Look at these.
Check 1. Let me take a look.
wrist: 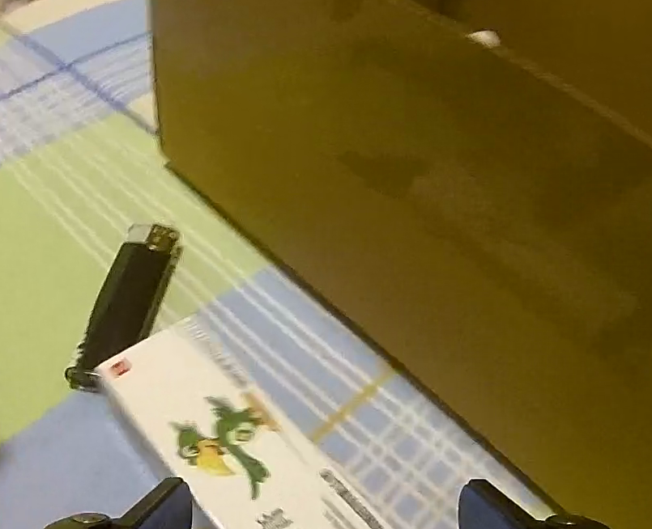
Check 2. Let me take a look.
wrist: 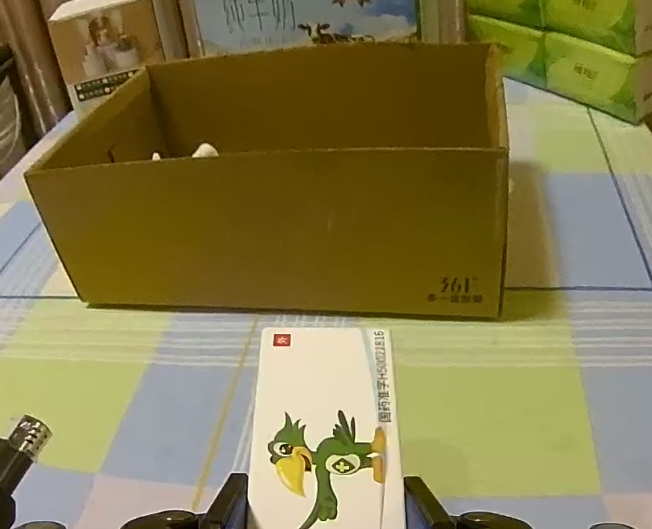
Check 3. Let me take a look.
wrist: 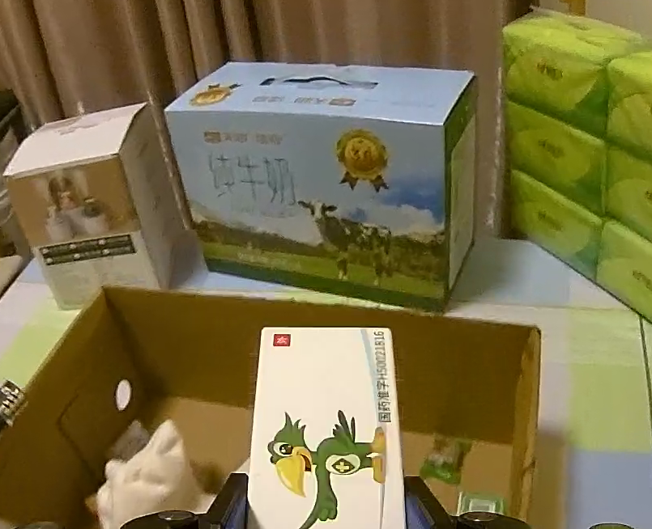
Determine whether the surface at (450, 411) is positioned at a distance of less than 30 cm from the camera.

No

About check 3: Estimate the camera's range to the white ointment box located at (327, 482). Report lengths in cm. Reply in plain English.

In camera coordinates, the white ointment box located at (327, 482) has a depth of 12.8 cm.

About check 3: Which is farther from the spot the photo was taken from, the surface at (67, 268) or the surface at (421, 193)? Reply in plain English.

As for the surface at (67, 268) and the surface at (421, 193), the farther away is the surface at (67, 268).

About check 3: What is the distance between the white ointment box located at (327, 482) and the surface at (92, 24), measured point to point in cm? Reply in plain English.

The actual distance between the white ointment box located at (327, 482) and the surface at (92, 24) is close to 160.2 cm.

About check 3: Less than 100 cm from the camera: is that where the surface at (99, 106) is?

No

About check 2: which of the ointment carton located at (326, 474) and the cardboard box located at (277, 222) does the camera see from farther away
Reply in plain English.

As for the ointment carton located at (326, 474) and the cardboard box located at (277, 222), the farther away is the cardboard box.

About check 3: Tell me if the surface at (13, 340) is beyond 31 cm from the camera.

Yes

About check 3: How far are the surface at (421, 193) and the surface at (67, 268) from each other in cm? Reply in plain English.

Taking depth into account, the surface at (421, 193) and the surface at (67, 268) are 38.3 cm apart.

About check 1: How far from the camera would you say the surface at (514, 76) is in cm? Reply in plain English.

The surface at (514, 76) is at a depth of 12.6 cm.

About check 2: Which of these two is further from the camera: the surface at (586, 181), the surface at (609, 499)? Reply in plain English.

Given the surface at (586, 181) and the surface at (609, 499), the farther one from the lens is the surface at (586, 181).

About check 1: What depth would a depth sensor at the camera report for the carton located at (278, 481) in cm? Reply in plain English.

From the lens, the carton located at (278, 481) is about 15.7 cm away.

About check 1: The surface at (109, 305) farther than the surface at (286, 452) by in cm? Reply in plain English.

Relative to the camera, the surface at (109, 305) is deeper than the surface at (286, 452) by 5.1 cm.

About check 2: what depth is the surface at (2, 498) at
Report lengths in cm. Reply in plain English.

Judging by eye, the surface at (2, 498) is 17.8 cm from the camera.

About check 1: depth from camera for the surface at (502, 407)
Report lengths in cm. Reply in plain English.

The surface at (502, 407) is at a depth of 18.2 cm.

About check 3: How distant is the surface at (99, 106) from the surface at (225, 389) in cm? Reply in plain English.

The surface at (225, 389) and the surface at (99, 106) are 131.7 cm apart.

